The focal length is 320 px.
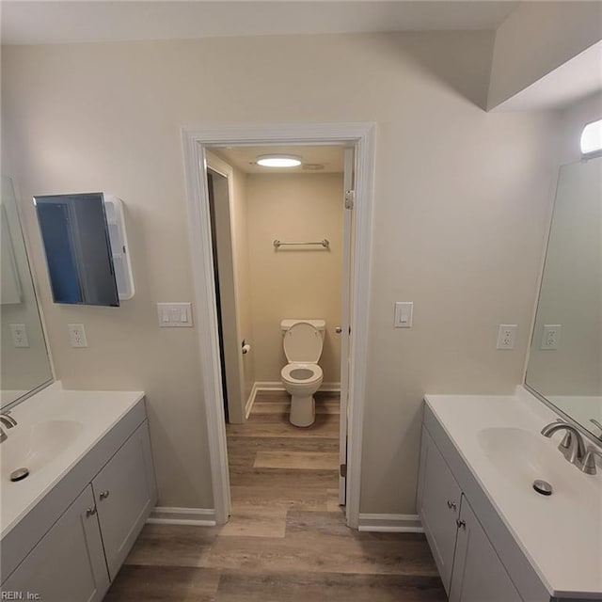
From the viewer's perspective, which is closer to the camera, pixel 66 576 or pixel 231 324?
pixel 66 576

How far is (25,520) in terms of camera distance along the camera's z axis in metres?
1.01

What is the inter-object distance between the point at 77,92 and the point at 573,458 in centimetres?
247

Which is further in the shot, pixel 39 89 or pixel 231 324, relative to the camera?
pixel 231 324

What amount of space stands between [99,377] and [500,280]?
81.7 inches

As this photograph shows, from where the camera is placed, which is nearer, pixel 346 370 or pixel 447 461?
pixel 447 461

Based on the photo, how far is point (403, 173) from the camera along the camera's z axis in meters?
1.40

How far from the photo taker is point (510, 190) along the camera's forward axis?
1410mm

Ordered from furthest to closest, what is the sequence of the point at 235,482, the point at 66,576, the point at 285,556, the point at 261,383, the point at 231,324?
the point at 261,383, the point at 231,324, the point at 235,482, the point at 285,556, the point at 66,576

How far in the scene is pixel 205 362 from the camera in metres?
1.64

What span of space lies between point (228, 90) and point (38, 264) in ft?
4.01

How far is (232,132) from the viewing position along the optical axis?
54.4 inches

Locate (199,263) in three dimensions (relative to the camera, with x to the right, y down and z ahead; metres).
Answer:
(-0.48, -0.18, 1.52)

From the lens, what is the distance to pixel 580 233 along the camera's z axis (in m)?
1.31

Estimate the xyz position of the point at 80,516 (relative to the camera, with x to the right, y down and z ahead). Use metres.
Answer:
(-0.86, 0.84, 1.25)

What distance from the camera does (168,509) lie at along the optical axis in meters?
1.90

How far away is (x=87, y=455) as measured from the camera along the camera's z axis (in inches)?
50.9

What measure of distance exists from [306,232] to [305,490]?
2118 millimetres

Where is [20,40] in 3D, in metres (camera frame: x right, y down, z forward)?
(-1.16, -1.07, 1.32)

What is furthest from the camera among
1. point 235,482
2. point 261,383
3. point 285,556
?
point 261,383

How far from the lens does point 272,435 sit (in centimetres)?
271

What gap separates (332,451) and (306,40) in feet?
8.35

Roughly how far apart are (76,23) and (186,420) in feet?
5.93
